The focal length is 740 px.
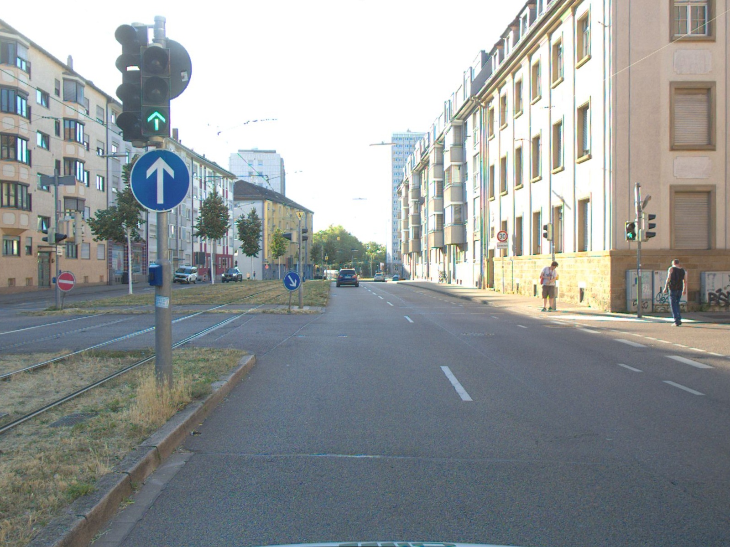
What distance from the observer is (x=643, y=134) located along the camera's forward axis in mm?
25232

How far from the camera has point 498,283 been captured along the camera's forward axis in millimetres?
42173

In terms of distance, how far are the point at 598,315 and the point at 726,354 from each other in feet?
35.9

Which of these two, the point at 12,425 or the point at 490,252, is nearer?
the point at 12,425

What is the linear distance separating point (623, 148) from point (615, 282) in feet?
14.4

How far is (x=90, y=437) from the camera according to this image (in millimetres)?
6308

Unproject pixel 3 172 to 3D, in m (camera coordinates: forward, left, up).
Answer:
(44.39, 21.90, 5.85)

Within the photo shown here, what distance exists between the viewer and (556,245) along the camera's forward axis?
105 feet

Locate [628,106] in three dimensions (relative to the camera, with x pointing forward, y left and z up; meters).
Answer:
(25.24, -9.01, 5.44)

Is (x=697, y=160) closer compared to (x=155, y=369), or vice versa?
(x=155, y=369)

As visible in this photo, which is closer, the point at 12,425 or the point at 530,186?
the point at 12,425

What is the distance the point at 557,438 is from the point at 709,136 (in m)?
22.0

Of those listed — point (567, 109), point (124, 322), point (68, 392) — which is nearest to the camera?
point (68, 392)

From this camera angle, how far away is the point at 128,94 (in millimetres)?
7212

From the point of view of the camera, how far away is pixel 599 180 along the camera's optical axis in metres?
26.3

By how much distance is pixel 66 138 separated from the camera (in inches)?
2234

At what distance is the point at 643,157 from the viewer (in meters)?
25.2

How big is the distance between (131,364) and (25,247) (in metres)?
40.8

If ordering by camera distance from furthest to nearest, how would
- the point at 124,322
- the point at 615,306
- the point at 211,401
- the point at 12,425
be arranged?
the point at 615,306
the point at 124,322
the point at 211,401
the point at 12,425

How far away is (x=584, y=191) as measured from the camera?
92.4 feet

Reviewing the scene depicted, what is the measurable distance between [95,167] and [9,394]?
184 feet

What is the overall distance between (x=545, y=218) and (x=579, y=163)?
4.81 meters

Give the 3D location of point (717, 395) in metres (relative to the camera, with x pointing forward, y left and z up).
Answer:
(9.16, -4.36, -1.44)
